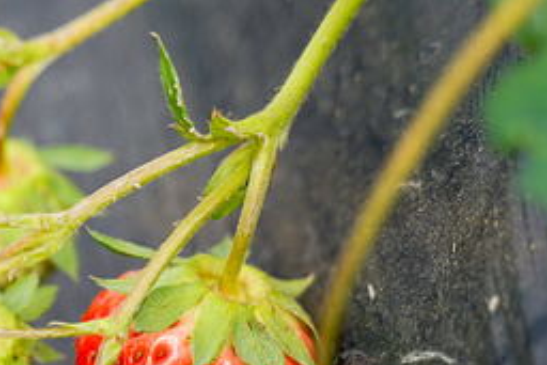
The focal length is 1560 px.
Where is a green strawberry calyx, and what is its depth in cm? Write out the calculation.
Pixel: (223, 310)
Endpoints: (92, 235), (308, 340)
Apparent span = √((308 − 92)² + (340 − 235)²) = 240 px
Real span ≈ 3.6 cm
Distance = focal length × real span / apparent span = 1560 × 3.6 / 240 = 23.4 cm
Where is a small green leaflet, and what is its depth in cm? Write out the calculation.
Pixel: (174, 94)
Endpoints: (154, 33), (191, 139)
Apparent span = √((191 − 154)² + (139 − 33)²) = 112 px
Real span ≈ 1.6 cm
Distance = focal length × real span / apparent span = 1560 × 1.6 / 112 = 22.3 cm
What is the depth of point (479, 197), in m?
0.221
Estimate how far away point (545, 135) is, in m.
0.154
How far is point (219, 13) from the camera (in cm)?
31.1
